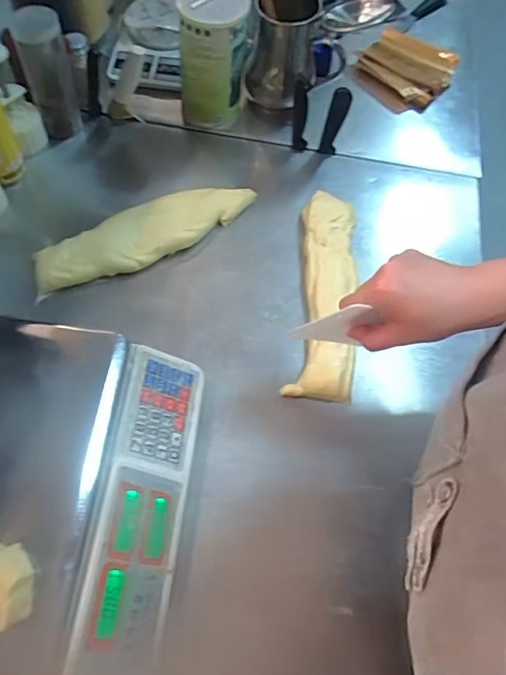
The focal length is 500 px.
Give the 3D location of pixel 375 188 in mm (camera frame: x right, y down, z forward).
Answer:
(187, -232, 785)

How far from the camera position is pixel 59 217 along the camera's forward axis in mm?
982

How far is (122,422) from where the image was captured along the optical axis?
54.0 cm

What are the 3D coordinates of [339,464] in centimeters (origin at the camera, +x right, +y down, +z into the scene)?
(10.0, 14.9, 62.1)

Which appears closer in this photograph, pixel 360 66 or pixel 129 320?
pixel 129 320

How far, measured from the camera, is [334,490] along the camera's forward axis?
612 millimetres

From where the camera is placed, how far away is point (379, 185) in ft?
2.59

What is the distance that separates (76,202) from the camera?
96.1cm

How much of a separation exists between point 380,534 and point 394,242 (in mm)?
402

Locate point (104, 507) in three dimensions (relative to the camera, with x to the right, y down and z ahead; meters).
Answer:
(-0.150, 0.167, 0.498)

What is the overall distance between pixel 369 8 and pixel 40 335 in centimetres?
57.3

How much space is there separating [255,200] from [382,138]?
0.25 metres

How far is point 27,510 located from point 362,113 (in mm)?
748

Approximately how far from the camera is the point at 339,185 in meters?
0.78

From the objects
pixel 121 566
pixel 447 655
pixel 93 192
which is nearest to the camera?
pixel 447 655

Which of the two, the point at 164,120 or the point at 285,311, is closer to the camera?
the point at 285,311

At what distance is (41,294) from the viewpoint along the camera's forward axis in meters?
0.67

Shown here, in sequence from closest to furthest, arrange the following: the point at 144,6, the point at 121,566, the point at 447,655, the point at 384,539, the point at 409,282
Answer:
the point at 447,655 < the point at 409,282 < the point at 121,566 < the point at 384,539 < the point at 144,6

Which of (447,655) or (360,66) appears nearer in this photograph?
(447,655)

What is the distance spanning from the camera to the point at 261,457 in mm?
624

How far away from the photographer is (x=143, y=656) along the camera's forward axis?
489 millimetres

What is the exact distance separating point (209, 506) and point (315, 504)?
0.12 m

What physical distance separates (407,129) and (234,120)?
288mm
